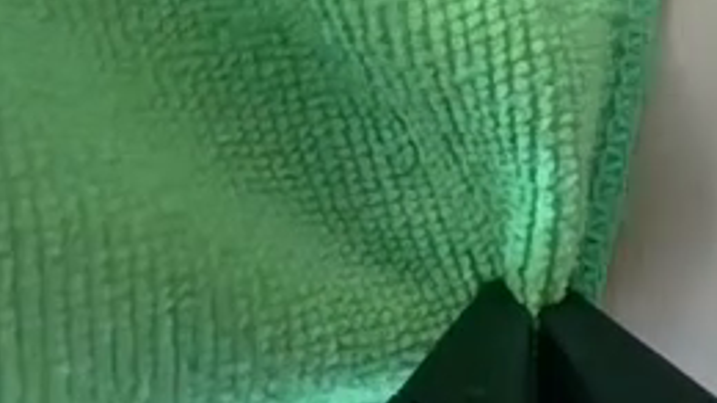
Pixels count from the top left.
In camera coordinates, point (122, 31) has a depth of 0.102m.
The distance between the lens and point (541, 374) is 0.088m.
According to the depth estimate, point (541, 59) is 0.094m from the camera.
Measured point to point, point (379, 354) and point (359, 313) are 0.006m apart.
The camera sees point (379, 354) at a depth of 0.107m.
